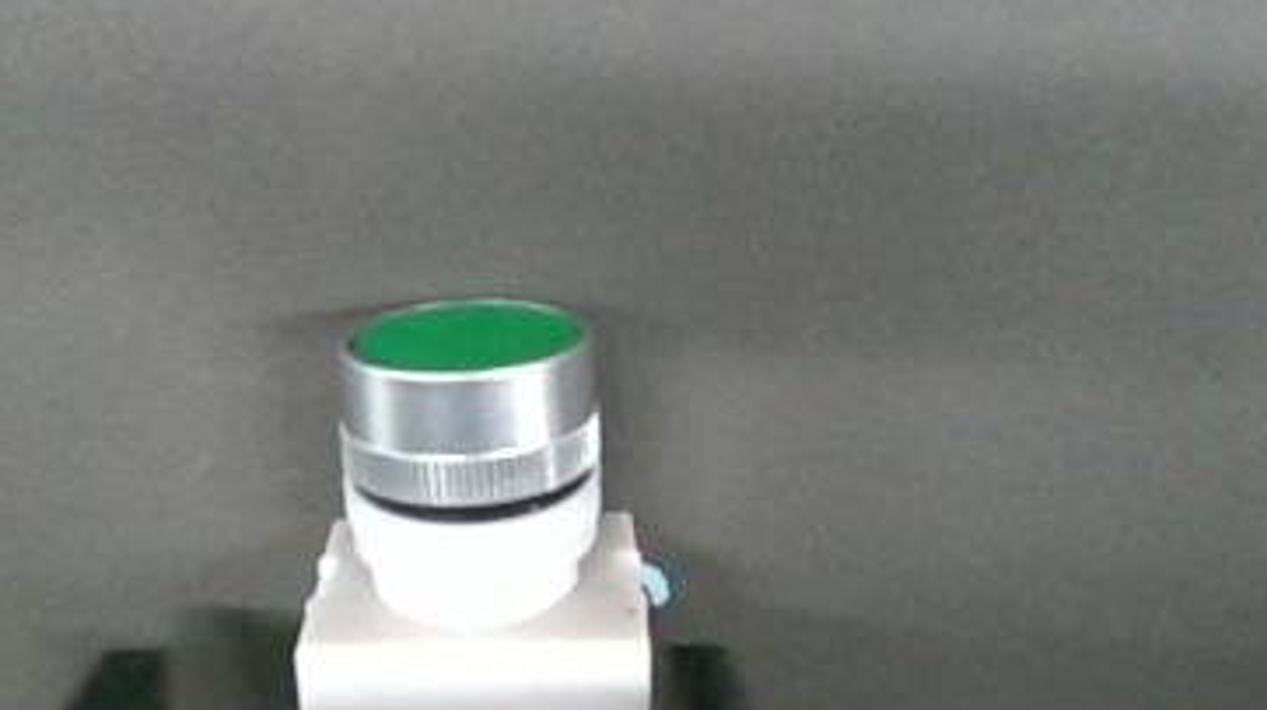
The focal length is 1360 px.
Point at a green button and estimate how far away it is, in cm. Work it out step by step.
Position in the image: (474, 334)
Edges: (355, 335), (582, 335)
Apparent size = 582 − 355 = 227 px
True size ≈ 2.5 cm
Depth = focal length × true size / apparent size = 1360 × 2.5 / 227 = 15.0 cm
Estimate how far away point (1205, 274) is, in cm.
15.7
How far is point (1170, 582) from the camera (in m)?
0.17
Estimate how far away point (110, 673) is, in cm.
14.9
